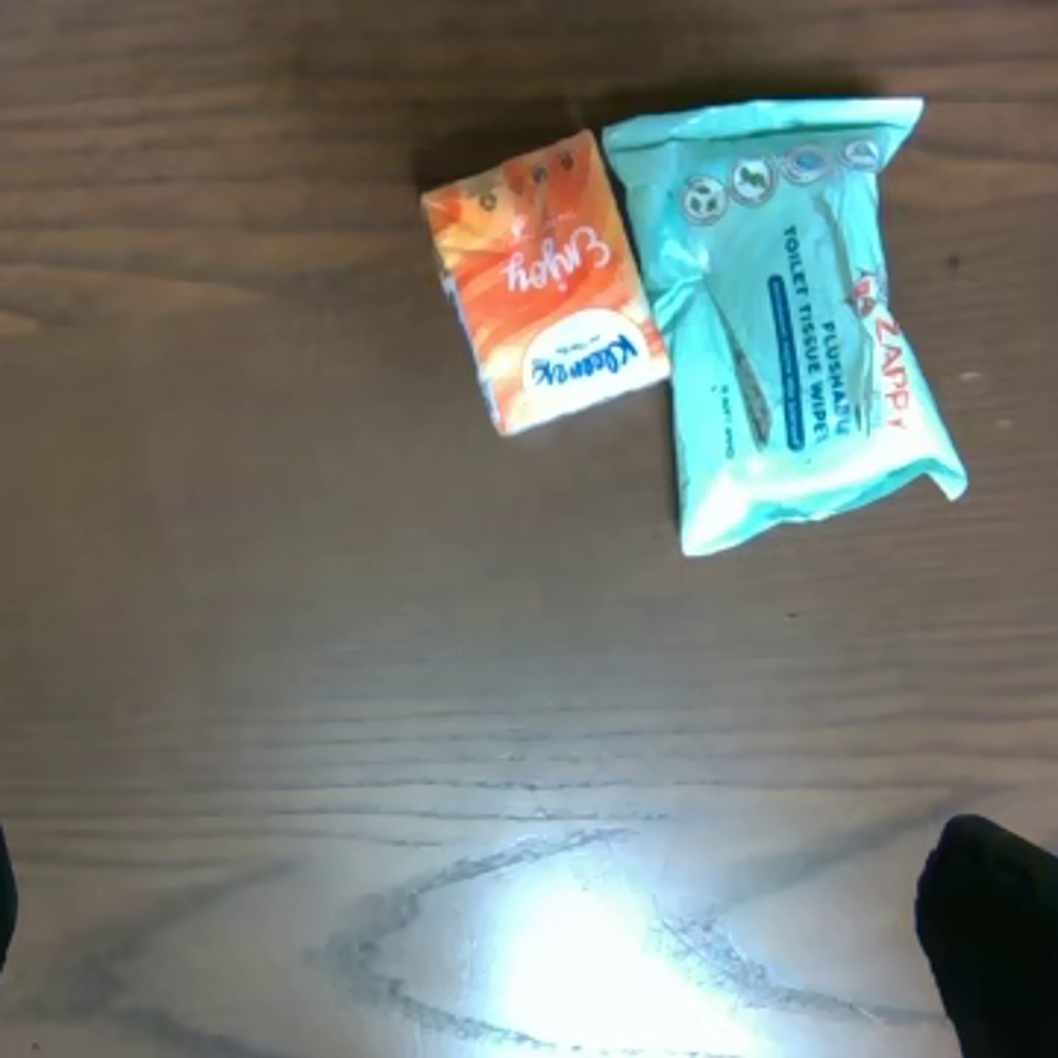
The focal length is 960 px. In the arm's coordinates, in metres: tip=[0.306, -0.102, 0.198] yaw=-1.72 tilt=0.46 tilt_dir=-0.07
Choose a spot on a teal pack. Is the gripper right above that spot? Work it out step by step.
Teal pack: at (797, 318)
Spot straight below the gripper: (481, 640)
Error right in the picture ~ 0.085 m
Error up in the picture ~ 0.093 m
Picture right, in the arm's axes = (cos(yaw), sin(yaw)) = (cos(-1.72), sin(-1.72)) = (-0.149, -0.989)
Picture up, in the arm's axes = (-sin(yaw), cos(yaw)) = (0.989, -0.149)
Move = error right * picture right + error up * picture up = 0.085 * (-0.149, -0.989) + 0.093 * (0.989, -0.149) = (0.079, -0.098) m
Goal = tip + move = (0.306, -0.102) + (0.079, -0.098) = (0.385, -0.200) m
Distance to move = sqrt(0.079**2 + (-0.098)**2) = 0.126 m
Lined up (within 0.02 m)? 0.126 >= 0.02, so no
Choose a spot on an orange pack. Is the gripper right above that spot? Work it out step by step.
Orange pack: at (536, 286)
Spot straight below the gripper: (481, 640)
Error right in the picture ~ 0.015 m
Error up in the picture ~ 0.104 m
Picture right, in the arm's axes = (cos(yaw), sin(yaw)) = (cos(-1.72), sin(-1.72)) = (-0.149, -0.989)
Picture up, in the arm's axes = (-sin(yaw), cos(yaw)) = (0.989, -0.149)
Move = error right * picture right + error up * picture up = 0.015 * (-0.149, -0.989) + 0.104 * (0.989, -0.149) = (0.101, -0.030) m
Goal = tip + move = (0.306, -0.102) + (0.101, -0.030) = (0.407, -0.132) m
Distance to move = sqrt(0.101**2 + (-0.030)**2) = 0.105 m
Lined up (within 0.02 m)? 0.105 >= 0.02, so no
